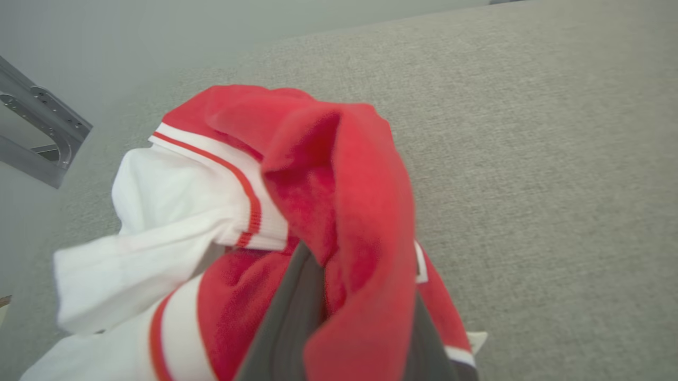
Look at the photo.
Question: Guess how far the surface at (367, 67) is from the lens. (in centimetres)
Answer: 20.1 centimetres

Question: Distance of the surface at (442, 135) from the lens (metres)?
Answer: 0.155 metres

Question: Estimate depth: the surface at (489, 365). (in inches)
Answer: 3.9 inches

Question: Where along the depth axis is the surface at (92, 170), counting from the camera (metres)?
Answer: 0.197 metres

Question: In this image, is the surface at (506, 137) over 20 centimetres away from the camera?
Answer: no

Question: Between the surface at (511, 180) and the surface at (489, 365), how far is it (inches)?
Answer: 3.5 inches

